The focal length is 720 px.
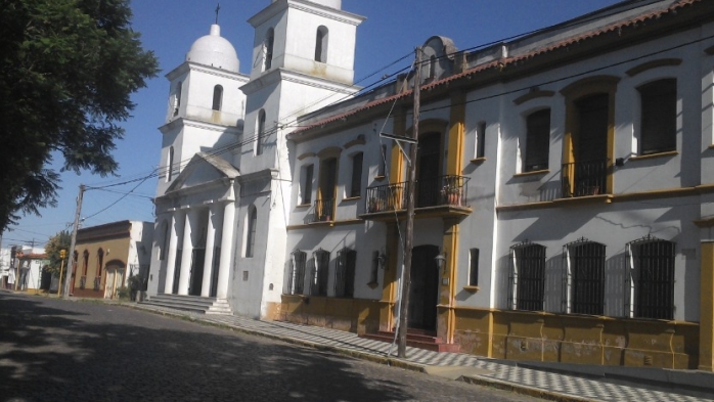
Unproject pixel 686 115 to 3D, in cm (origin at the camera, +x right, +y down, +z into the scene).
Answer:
(677, -177, 1490)

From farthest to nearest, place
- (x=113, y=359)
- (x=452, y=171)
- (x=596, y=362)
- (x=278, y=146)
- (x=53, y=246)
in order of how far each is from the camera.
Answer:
(x=53, y=246), (x=278, y=146), (x=452, y=171), (x=596, y=362), (x=113, y=359)

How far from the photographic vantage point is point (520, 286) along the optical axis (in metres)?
18.2

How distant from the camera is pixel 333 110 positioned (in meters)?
28.2

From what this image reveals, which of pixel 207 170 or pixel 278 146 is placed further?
pixel 207 170

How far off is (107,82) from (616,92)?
1172 centimetres

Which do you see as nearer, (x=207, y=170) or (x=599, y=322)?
(x=599, y=322)

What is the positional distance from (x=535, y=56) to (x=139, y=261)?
1317 inches

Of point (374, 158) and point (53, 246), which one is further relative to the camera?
point (53, 246)

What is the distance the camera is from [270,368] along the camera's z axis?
1368cm

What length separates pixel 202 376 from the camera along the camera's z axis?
39.2 feet

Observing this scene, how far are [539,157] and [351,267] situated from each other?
9.07 meters

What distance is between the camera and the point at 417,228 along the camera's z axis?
866 inches

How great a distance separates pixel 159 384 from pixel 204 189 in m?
25.3

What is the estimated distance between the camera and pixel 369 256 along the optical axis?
79.6ft

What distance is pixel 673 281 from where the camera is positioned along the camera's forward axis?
14674 mm

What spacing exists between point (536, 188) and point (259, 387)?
9.66 m

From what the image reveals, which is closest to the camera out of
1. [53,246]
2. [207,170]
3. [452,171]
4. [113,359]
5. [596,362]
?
[113,359]

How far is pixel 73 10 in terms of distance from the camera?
44.5ft

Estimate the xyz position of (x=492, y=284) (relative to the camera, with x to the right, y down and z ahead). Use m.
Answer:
(3.51, 2.17, 18.85)

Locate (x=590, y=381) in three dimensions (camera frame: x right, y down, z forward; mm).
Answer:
(4889, 3764, 15274)

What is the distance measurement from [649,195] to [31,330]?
576 inches

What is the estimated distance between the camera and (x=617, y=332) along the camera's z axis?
15490mm
